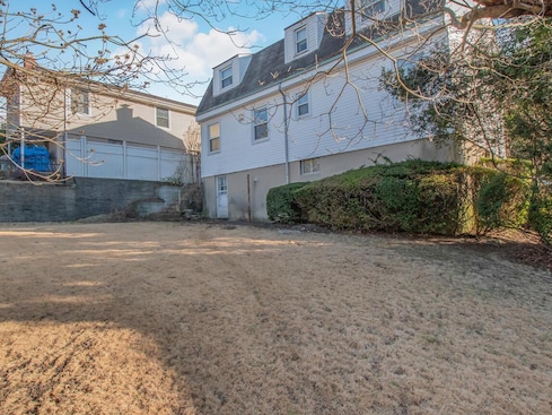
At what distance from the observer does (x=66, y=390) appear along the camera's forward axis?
7.53 feet

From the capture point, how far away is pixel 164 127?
19561mm

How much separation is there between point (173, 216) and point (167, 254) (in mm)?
9435

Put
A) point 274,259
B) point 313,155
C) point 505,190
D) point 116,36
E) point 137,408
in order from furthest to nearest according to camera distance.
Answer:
point 313,155 → point 505,190 → point 274,259 → point 116,36 → point 137,408

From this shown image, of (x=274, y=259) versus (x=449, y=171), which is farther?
(x=449, y=171)

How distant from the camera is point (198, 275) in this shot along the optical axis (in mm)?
4928

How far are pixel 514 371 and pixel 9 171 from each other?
1701 centimetres

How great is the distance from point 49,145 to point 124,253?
1336cm

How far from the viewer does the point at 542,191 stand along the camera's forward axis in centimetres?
611

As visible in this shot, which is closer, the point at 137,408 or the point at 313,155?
the point at 137,408

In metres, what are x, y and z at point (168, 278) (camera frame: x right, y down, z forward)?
(-1.46, 0.96, 4.70)

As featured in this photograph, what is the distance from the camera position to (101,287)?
4.25 m

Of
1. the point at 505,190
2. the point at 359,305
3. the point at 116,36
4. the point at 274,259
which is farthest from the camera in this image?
the point at 505,190

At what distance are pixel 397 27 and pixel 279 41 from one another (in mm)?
11518

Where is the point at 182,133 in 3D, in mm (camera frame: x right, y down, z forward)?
(-5554, -4334, 20345)

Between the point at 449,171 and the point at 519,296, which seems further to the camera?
the point at 449,171

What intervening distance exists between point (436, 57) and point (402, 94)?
2.39m

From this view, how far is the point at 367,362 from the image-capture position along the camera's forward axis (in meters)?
2.85

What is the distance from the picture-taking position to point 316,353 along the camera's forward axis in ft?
9.63

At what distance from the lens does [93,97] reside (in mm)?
3805

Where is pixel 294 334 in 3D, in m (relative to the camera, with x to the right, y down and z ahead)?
(0.15, 1.14, 3.25)

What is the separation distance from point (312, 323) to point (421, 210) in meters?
5.27

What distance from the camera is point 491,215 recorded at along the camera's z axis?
23.8 ft
